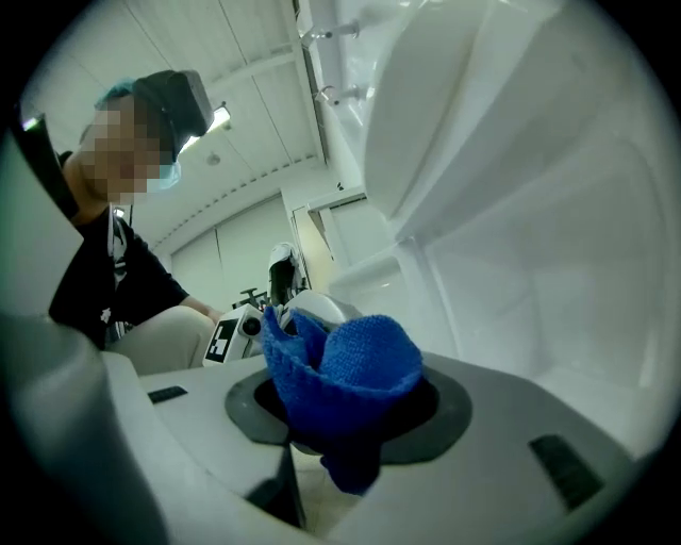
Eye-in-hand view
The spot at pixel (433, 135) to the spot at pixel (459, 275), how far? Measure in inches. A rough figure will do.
8
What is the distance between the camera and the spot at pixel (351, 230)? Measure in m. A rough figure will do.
0.77
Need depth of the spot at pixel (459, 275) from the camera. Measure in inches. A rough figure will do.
8
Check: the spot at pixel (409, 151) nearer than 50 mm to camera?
No
